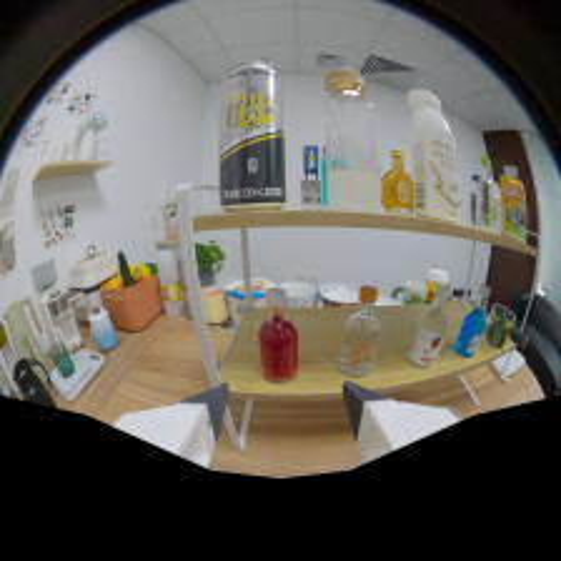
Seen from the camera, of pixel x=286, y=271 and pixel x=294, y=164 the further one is pixel x=286, y=271.
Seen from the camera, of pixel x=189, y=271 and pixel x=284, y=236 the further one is pixel x=284, y=236.
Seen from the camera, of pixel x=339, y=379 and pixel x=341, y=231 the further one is pixel x=341, y=231.
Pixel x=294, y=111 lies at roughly 5.1 feet from the camera.
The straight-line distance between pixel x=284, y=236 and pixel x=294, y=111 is 4.0 feet.
